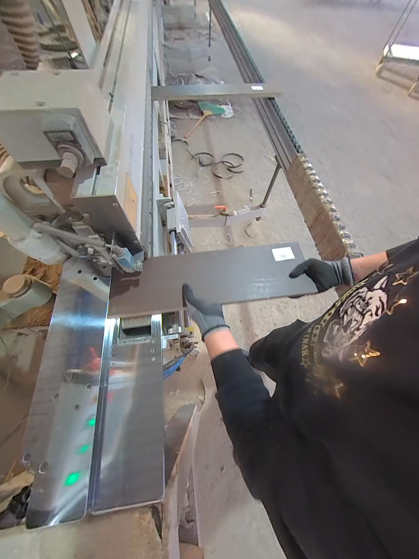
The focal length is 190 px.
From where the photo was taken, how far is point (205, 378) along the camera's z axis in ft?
4.136

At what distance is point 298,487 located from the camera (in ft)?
0.653

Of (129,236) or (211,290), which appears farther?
(211,290)

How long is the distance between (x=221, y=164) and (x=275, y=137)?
1430mm

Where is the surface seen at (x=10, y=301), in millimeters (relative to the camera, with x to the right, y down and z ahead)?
(-589, 64, 550)

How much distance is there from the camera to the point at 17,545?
322 mm

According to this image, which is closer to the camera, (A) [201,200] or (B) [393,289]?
(B) [393,289]

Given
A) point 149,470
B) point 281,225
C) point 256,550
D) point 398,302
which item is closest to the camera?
point 398,302

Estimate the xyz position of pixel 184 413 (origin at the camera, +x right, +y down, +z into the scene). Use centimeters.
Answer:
(-13.5, 71.7, 99.3)

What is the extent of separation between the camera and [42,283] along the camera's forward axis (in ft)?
1.990

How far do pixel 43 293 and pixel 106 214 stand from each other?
44.5cm

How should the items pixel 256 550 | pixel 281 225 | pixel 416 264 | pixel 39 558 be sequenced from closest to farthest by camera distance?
pixel 416 264 → pixel 39 558 → pixel 256 550 → pixel 281 225

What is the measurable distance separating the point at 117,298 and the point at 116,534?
0.439 m

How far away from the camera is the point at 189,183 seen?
6.976 ft

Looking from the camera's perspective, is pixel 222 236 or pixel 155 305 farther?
pixel 222 236

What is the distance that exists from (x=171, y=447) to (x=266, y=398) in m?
0.474

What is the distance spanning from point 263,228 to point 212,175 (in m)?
0.954

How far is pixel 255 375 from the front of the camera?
352 millimetres

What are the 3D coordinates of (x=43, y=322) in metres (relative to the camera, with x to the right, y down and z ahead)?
(-0.707, 0.183, 0.792)

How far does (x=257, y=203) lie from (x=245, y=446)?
201.3 centimetres

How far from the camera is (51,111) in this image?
0.280 m

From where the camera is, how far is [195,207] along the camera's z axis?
1969mm

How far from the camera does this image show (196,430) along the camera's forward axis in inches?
43.65
